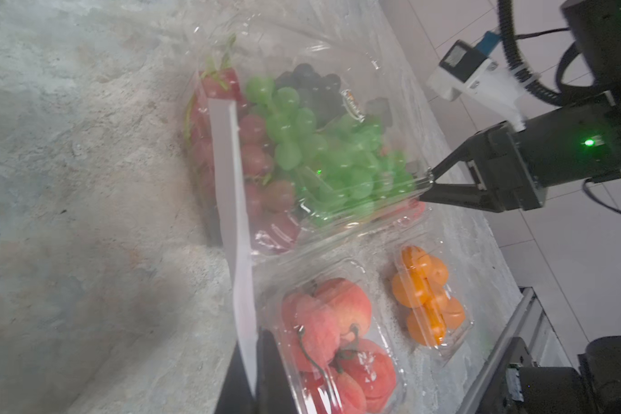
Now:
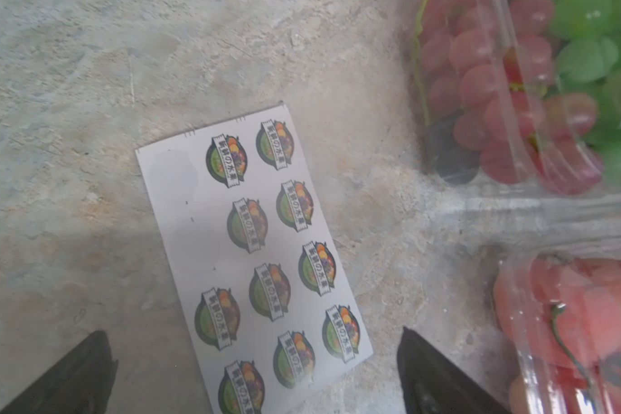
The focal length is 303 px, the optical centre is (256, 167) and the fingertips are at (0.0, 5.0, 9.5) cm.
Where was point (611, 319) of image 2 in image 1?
[332, 325]
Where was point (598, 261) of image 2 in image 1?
[326, 283]
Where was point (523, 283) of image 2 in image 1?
[278, 319]
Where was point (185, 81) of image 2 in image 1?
out of view
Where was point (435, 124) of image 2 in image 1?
[209, 207]
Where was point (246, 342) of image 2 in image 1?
out of view
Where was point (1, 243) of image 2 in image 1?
out of view
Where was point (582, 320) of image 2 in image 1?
[315, 333]
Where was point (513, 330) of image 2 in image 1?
[279, 359]
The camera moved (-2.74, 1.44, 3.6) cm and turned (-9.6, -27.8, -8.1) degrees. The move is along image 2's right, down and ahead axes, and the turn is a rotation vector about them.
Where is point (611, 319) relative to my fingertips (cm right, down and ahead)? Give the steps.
Match in image 1: (332, 325)
Lens distortion: small
With the camera's turn undone = (332, 325) rotated by (9.6, 27.8, 8.1) degrees = (483, 318)
Shift in x = 483 - 611 = -128 px
Pixels from centre = 483 - 256 = 227 px
Depth = (focal length × move right - pixels from centre × move ahead) / shift = (303 × (-2.74) - 227 × 3.6) / (-128) = (-830.22 - 817.2) / (-128) = -1647.42 / (-128) = 12.9 cm
Right of the camera ≈ 15.2 cm
Down from the camera ≈ 6.0 cm
Offset = (right, down, depth) - fingertips = (15.2, 6.0, 12.9) - (0.0, 5.0, 9.5) = (15.2, 1.0, 3.4) cm
Between the fingers? no
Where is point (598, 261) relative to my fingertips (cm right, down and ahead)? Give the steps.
Match in image 1: (326, 283)
Lens distortion: small
With the camera's turn undone = (326, 283) rotated by (9.6, 27.8, 8.1) degrees = (487, 271)
Shift in x = 487 - 598 = -111 px
Pixels from centre = 487 - 256 = 231 px
Depth = (focal length × move right - pixels from centre × move ahead) / shift = (303 × (-2.74) - 231 × 3.6) / (-111) = (-830.22 - 831.6) / (-111) = -1661.82 / (-111) = 15.0 cm
Right of the camera ≈ 17.1 cm
Down from the camera ≈ 4.3 cm
Offset = (right, down, depth) - fingertips = (17.1, 4.3, 15.0) - (0.0, 5.0, 9.5) = (17.1, -0.7, 5.5) cm
Between the fingers? no
